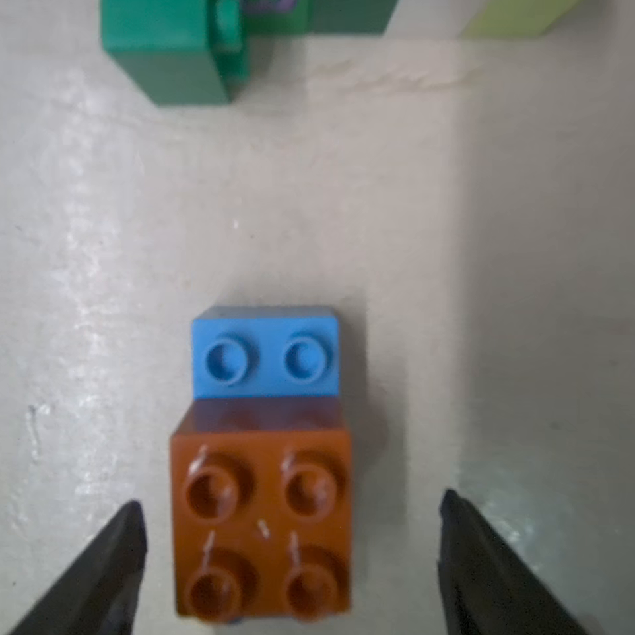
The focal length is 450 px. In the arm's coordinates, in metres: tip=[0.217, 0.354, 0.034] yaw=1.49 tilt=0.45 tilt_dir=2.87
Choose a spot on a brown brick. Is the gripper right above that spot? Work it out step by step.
Brown brick: at (263, 521)
Spot straight below the gripper: (298, 537)
Offset right in the picture ≈ -0.007 m
Offset up in the picture ≈ 0.012 m
Picture right, in the arm's axes = (cos(yaw), sin(yaw)) = (cos(1.49), sin(1.49)) = (0.081, 0.997)
Picture up, in the arm's axes = (-sin(yaw), cos(yaw)) = (-0.997, 0.081)
Move = offset right × picture right + offset up × picture up = -0.007 × (0.081, 0.997) + 0.012 × (-0.997, 0.081) = (-0.013, -0.006) m
Target = tip + move = (0.217, 0.354) + (-0.013, -0.006) = (0.204, 0.348) m
Length of the move = √((-0.013)² + (-0.006)²) = 0.014 m
Lined up (within 0.02 m)? 0.014 < 0.02, so yes
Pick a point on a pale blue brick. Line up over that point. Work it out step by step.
Pale blue brick: at (265, 358)
Spot straight below the gripper: (298, 537)
Offset right in the picture ≈ -0.007 m
Offset up in the picture ≈ 0.036 m
Picture right, in the arm's axes = (cos(yaw), sin(yaw)) = (cos(1.49), sin(1.49)) = (0.081, 0.997)
Picture up, in the arm's axes = (-sin(yaw), cos(yaw)) = (-0.997, 0.081)
Move = offset right × picture right + offset up × picture up = -0.007 × (0.081, 0.997) + 0.036 × (-0.997, 0.081) = (-0.036, -0.004) m
Target = tip + move = (0.217, 0.354) + (-0.036, -0.004) = (0.181, 0.350) m
Length of the move = √((-0.036)² + (-0.004)²) = 0.036 m
Lined up already (within 0.02 m)? 0.036 ≥ 0.02, so no
